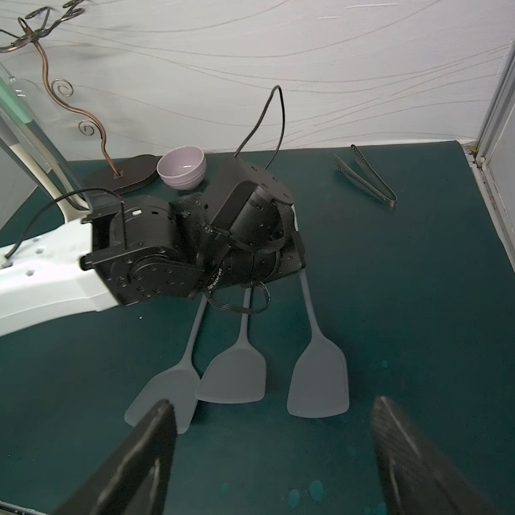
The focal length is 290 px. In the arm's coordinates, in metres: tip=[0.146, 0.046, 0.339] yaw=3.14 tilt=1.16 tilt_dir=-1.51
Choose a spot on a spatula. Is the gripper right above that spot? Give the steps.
Spatula: pixel (232, 383)
Where the gripper would land: (314, 481)
Error right in the image ≈ -0.100 m
Error up in the image ≈ 0.100 m
Image right, in the arm's axes = (cos(yaw), sin(yaw)) = (cos(3.14), sin(3.14)) = (-1.000, 0.002)
Image up, in the arm's axes = (-sin(yaw), cos(yaw)) = (-0.002, -1.000)
Move = error right · image right + error up · image up = -0.100 · (-1.000, 0.002) + 0.100 · (-0.002, -1.000) = (0.100, -0.100) m
New position = tip + move = (0.146, 0.046) + (0.100, -0.100) = (0.246, -0.054) m
Length of the move = √(0.100² + (-0.100)²) = 0.141 m
Lined up (within 0.02 m)? 0.141 ≥ 0.02, so no
